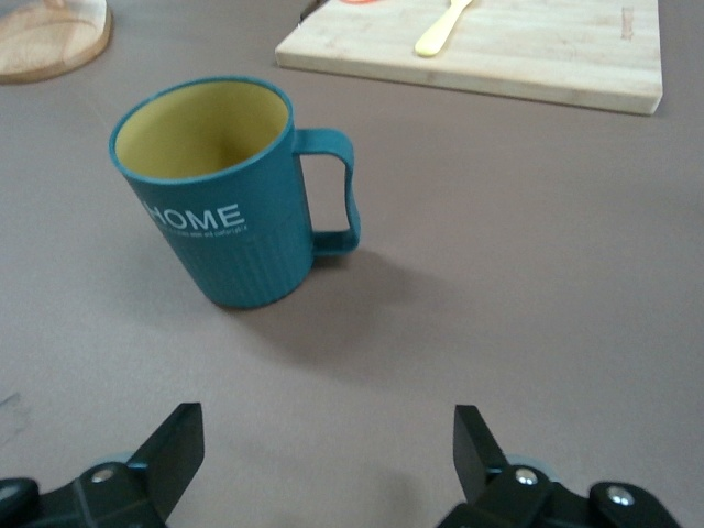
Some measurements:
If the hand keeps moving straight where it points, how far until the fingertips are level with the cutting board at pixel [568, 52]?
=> Around 21.8 cm to go.
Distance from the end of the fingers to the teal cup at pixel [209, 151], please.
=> That's about 16.7 cm.
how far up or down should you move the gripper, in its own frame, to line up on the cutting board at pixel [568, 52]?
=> The gripper should go 22.9 cm up.
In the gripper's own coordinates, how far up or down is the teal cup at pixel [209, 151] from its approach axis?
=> You'd move 12.2 cm up.
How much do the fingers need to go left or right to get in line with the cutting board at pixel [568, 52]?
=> 19.2 cm to the right.
